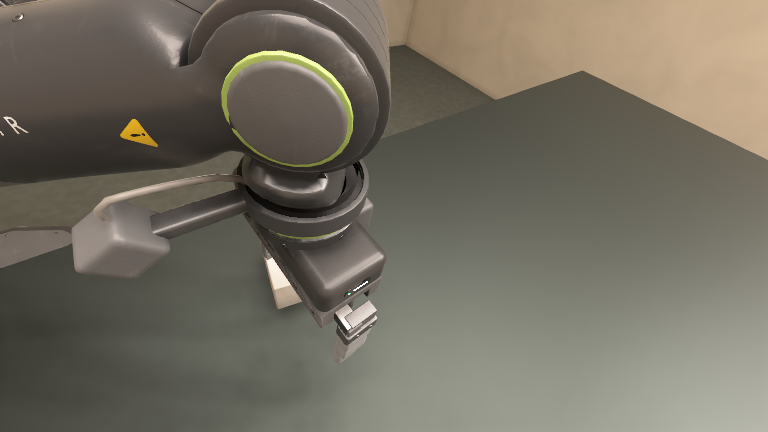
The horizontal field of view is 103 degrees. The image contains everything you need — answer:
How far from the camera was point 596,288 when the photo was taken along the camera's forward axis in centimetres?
47.1

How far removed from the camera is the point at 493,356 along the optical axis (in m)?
0.374

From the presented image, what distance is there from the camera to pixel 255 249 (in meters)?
0.417

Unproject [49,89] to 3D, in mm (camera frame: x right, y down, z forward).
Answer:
(-108, -41, 101)

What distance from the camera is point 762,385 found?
409mm

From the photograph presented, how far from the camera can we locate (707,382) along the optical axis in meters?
0.399

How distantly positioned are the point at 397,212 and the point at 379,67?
41.1 cm

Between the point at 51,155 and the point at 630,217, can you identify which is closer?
the point at 51,155

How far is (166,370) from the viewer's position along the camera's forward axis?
0.309 metres

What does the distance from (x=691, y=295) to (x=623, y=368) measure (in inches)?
8.78

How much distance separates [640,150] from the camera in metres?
0.798

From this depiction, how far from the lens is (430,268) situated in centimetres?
44.4

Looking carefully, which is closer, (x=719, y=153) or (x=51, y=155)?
(x=51, y=155)

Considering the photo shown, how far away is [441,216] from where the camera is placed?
517mm

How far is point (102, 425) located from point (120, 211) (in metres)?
0.276

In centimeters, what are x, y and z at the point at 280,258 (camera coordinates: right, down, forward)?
(-6.6, 2.7, 19.8)

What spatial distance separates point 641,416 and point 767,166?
99.3 centimetres

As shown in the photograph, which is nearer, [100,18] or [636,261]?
[100,18]

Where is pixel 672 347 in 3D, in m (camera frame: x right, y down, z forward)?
(0.394, 0.180, 0.425)

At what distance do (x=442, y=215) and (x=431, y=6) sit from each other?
116.99 inches

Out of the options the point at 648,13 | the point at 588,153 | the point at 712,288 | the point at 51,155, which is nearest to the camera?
the point at 51,155

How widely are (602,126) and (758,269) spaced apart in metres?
0.457

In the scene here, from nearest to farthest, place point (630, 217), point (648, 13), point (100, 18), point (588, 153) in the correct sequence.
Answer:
1. point (100, 18)
2. point (630, 217)
3. point (588, 153)
4. point (648, 13)
